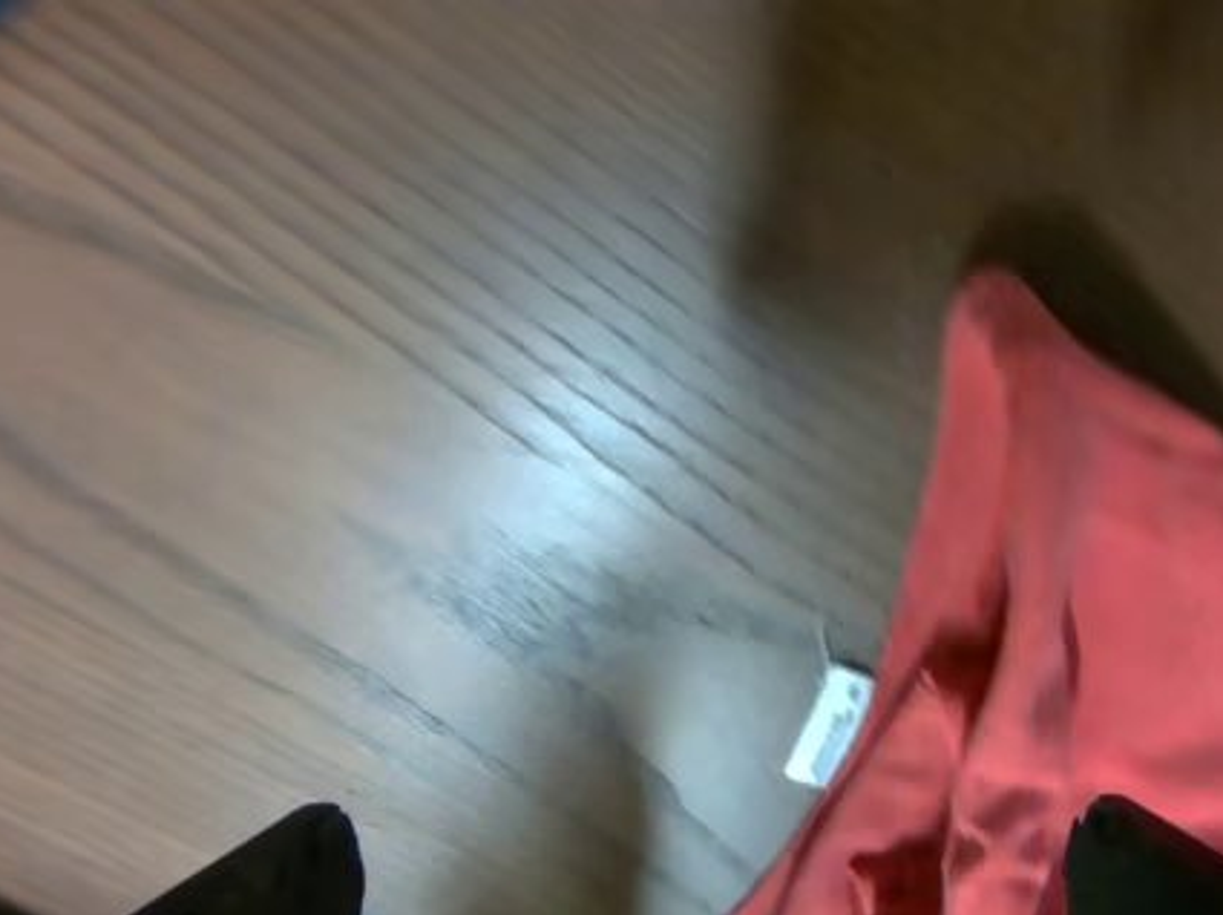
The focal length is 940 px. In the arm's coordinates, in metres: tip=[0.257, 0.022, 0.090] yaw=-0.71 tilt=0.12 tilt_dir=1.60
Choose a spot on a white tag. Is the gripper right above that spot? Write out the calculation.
White tag: pixel (833, 723)
Where the gripper would land: (751, 501)
Gap right in the image ≈ 0.019 m
Gap up in the image ≈ -0.052 m
Image right, in the arm's axes = (cos(yaw), sin(yaw)) = (cos(-0.71), sin(-0.71)) = (0.758, -0.652)
Image up, in the arm's axes = (-sin(yaw), cos(yaw)) = (0.652, 0.758)
Move = gap right × image right + gap up × image up = 0.019 × (0.758, -0.652) + (-0.052) × (0.652, 0.758) = (-0.020, -0.052) m
New position = tip + move = (0.257, 0.022) + (-0.020, -0.052) = (0.237, -0.030) m
Length of the move = √((-0.020)² + (-0.052)²) = 0.056 m
Lined up (within 0.02 m)? 0.056 ≥ 0.02, so no
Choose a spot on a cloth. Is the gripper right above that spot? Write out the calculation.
Cloth: pixel (1172, 645)
Where the gripper would land: (751, 501)
Gap right in the image ≈ 0.089 m
Gap up in the image ≈ -0.028 m
Image right, in the arm's axes = (cos(yaw), sin(yaw)) = (cos(-0.71), sin(-0.71)) = (0.758, -0.652)
Image up, in the arm's axes = (-sin(yaw), cos(yaw)) = (0.652, 0.758)
Move = gap right × image right + gap up × image up = 0.089 × (0.758, -0.652) + (-0.028) × (0.652, 0.758) = (0.049, -0.079) m
New position = tip + move = (0.257, 0.022) + (0.049, -0.079) = (0.306, -0.057) m
Length of the move = √(0.049² + (-0.079)²) = 0.093 m
Lined up (within 0.02 m)? 0.093 ≥ 0.02, so no
